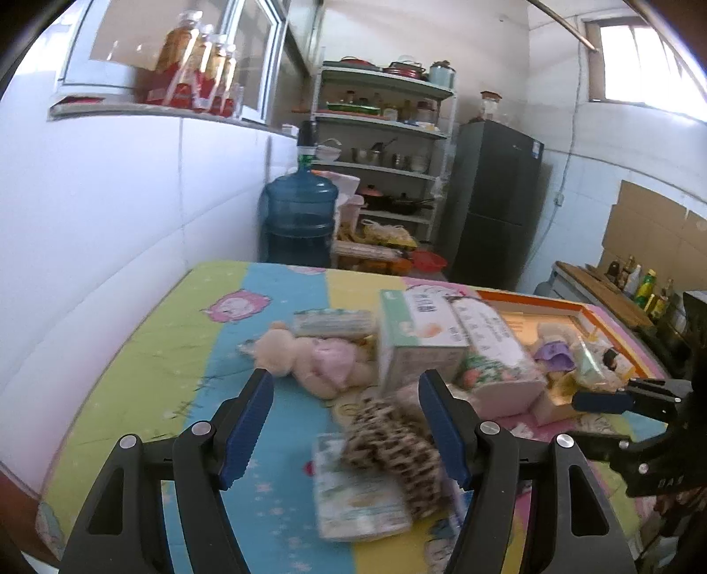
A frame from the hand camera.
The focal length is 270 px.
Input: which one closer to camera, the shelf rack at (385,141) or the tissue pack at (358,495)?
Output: the tissue pack
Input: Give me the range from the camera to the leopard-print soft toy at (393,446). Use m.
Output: 0.139 meters
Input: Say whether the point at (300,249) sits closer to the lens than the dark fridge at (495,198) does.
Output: yes
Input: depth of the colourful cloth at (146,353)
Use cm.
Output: 23.1 centimeters
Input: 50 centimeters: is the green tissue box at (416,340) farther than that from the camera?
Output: no
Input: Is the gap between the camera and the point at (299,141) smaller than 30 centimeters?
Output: no
